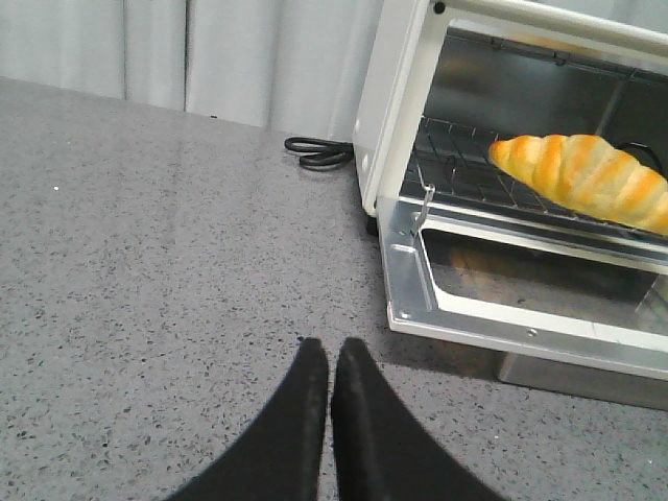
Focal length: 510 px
**Question:** Does this frame include the bread? Reply YES or NO.
**Answer:** YES

